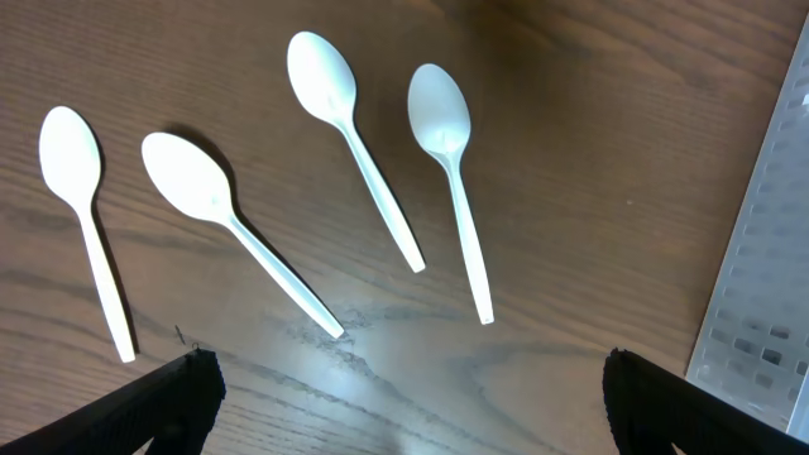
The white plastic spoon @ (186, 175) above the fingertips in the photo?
yes
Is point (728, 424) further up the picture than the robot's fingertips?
no
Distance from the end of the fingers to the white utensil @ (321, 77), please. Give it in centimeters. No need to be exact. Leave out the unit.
21
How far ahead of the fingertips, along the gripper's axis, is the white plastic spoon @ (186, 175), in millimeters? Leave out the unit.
173
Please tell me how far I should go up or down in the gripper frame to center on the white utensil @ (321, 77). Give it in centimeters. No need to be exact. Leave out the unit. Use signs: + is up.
4
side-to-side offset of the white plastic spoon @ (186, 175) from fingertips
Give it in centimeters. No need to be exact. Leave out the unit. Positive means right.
-14
